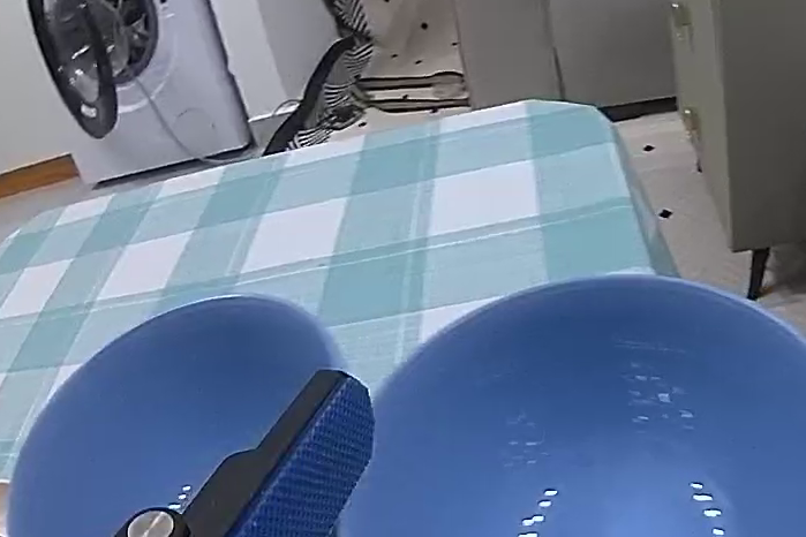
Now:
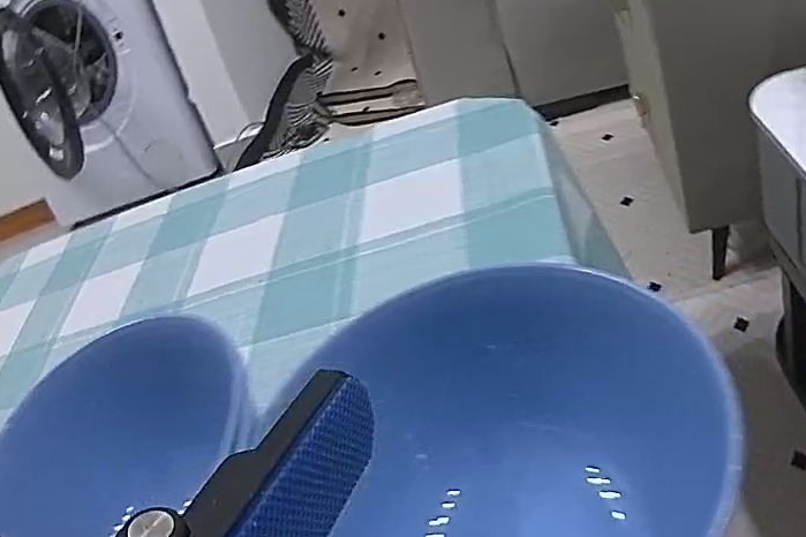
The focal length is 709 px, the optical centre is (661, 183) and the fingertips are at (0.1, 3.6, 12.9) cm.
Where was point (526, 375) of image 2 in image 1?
[631, 385]
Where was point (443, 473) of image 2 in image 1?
[535, 474]
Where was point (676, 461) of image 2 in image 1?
[793, 486]
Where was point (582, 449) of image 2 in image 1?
[685, 465]
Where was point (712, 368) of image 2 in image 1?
out of view
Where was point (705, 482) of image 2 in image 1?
out of view
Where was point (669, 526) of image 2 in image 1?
out of view
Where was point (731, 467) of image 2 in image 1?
out of view
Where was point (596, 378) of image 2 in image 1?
[706, 394]
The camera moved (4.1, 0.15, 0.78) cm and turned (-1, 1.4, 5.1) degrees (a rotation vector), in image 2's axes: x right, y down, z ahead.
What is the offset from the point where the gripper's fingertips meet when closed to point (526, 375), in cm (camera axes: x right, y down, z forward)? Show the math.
Match in image 1: (631, 385)
Lens distortion: small
With the camera's turn undone = (631, 385) rotated by (1, -1.4, -5.1) degrees = (631, 375)
Parallax in x = 631 − 526 = 105 px
Pixels from centre = 631 − 661 = -30 px
Depth = (focal length × move right − pixels from centre × move ahead) / parallax = (709 × 4.1 − (-30) × 0.78) / 105 = (2906.9 − (-23.4)) / 105 = 2930.3 / 105 = 27.9 cm
Right of the camera ≈ -5.5 cm
Down from the camera ≈ 7.8 cm
Offset = (right, down, depth) − fingertips = (-5.5, 7.8, 27.9) − (0.1, 3.6, 12.9) = (-5.6, 4.2, 15.0) cm
Between the fingers? no
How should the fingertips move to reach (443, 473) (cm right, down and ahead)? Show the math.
Match in image 1: (535, 474)
Lens distortion: too large to triangulate
Depth by eye ≈ 25.6 cm
Right of the camera ≈ -8.7 cm
Down from the camera ≈ 11.5 cm
Offset = (right, down, depth) − fingertips = (-8.7, 11.5, 25.6) − (0.1, 3.6, 12.9) = (-8.8, 7.9, 12.7) cm
Between the fingers? no
